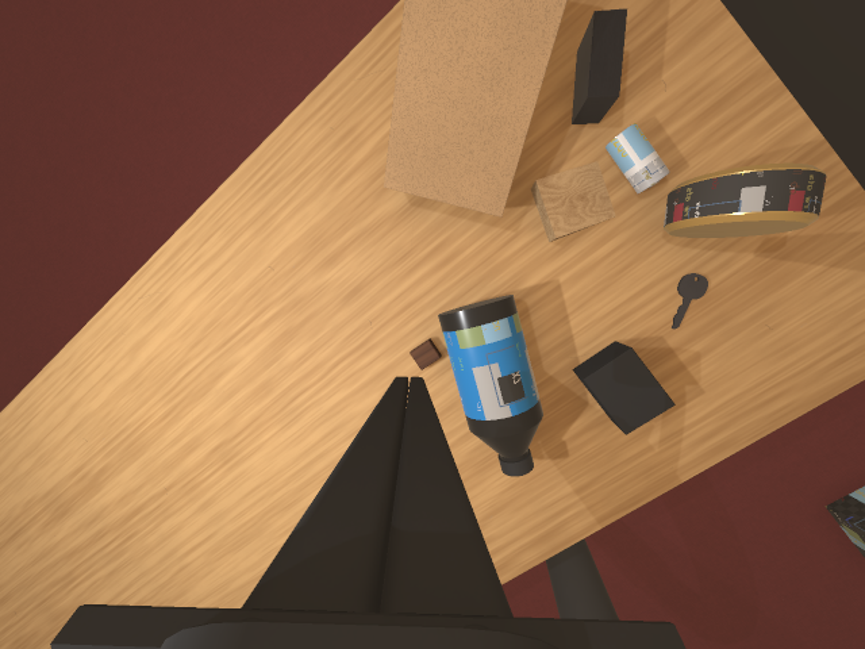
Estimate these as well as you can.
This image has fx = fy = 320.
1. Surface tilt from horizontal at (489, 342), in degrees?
8°
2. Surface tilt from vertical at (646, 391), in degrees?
90°
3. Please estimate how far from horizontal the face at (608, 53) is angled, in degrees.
0°
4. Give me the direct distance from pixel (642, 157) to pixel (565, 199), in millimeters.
64 millimetres
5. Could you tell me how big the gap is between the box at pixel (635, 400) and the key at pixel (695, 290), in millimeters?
46 millimetres
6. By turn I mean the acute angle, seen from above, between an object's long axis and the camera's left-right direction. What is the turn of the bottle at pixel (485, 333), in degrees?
74°
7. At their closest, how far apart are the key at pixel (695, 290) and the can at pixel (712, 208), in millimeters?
30 millimetres
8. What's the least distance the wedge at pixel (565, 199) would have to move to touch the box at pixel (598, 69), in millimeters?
31 millimetres
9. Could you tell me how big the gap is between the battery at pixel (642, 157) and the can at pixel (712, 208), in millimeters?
12 millimetres
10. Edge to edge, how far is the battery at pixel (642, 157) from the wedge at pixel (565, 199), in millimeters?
10 millimetres
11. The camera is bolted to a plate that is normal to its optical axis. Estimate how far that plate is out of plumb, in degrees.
80°
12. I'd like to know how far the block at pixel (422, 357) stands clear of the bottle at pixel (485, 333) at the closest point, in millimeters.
17 millimetres
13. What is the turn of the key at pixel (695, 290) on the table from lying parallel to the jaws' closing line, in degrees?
72°
